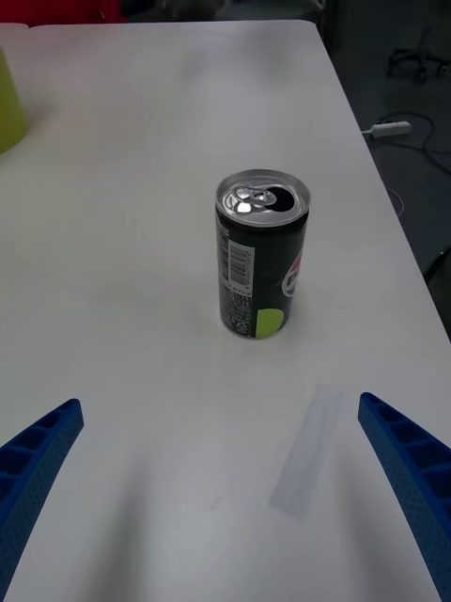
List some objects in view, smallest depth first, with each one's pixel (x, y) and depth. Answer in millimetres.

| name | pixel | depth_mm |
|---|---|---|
| black soda can | [261, 214] | 193 |
| clear tape strip | [292, 491] | 198 |
| white power strip | [402, 128] | 2025 |
| black office chair | [422, 63] | 2579 |

